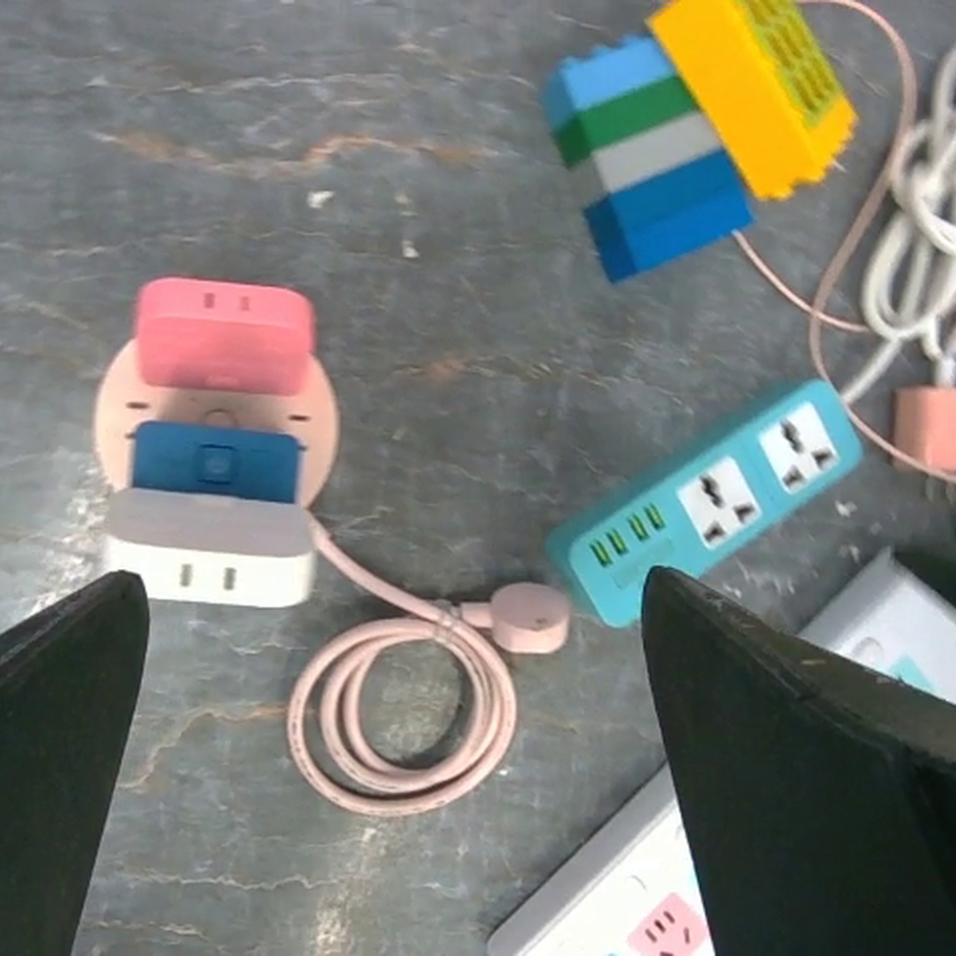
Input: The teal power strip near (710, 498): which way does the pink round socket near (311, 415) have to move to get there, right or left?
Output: Right.
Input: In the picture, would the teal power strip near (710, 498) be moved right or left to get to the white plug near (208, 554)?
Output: Left.
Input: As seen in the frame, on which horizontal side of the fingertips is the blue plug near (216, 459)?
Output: Left.
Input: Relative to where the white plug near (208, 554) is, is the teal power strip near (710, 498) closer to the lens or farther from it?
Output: Farther.
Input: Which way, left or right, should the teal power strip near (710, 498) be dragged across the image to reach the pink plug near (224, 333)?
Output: Left.
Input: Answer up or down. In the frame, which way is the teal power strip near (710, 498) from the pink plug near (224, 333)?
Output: Down.
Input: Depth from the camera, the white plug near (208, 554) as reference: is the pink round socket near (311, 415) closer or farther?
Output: Farther.
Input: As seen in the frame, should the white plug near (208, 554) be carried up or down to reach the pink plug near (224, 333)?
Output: Up.
